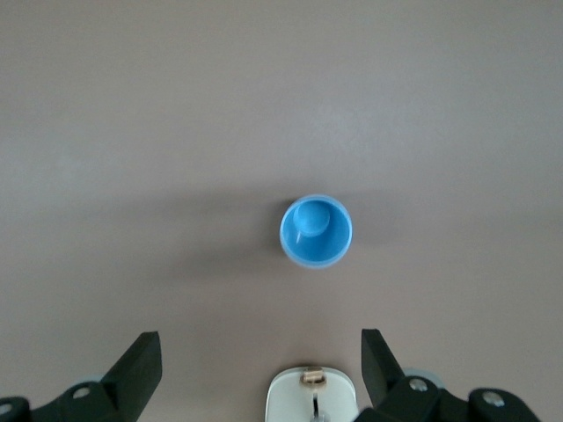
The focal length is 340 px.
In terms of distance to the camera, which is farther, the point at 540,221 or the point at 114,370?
the point at 540,221

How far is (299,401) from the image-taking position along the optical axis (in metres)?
0.46

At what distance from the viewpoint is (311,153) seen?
485mm

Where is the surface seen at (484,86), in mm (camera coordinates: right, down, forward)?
(275, -173, 463)

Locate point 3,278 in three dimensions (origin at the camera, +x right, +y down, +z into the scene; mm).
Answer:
(-437, 103, 526)

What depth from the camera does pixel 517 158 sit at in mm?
476

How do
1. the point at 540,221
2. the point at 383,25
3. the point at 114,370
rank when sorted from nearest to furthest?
the point at 114,370 < the point at 383,25 < the point at 540,221

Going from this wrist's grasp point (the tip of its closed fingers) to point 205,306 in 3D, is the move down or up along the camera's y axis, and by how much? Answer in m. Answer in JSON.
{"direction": "down", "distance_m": 0.085}

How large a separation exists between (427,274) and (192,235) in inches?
13.99

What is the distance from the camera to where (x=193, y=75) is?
472mm

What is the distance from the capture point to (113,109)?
483 mm

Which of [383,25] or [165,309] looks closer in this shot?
[383,25]

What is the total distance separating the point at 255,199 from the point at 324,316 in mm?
207

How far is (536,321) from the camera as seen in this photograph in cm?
51.1

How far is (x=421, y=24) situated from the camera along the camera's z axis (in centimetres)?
45.3

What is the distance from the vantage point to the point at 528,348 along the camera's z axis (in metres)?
0.52

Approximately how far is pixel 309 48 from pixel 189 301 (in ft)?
1.34

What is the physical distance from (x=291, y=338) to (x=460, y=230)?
30.1 centimetres

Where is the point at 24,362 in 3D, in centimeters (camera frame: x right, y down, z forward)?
(-42.2, 24.4, 54.8)

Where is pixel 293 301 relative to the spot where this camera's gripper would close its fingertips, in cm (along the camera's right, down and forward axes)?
(2.5, 7.7, 35.5)

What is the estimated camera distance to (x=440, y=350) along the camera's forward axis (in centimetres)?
52.3

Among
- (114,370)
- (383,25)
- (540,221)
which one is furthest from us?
(540,221)

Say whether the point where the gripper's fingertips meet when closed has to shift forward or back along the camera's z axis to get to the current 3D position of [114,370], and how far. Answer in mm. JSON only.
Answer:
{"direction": "back", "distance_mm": 47}

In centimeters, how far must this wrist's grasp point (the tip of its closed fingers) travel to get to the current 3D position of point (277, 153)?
35.3

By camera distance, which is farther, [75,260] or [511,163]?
[75,260]

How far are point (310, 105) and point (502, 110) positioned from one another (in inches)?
10.45

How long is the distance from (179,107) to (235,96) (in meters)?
0.08
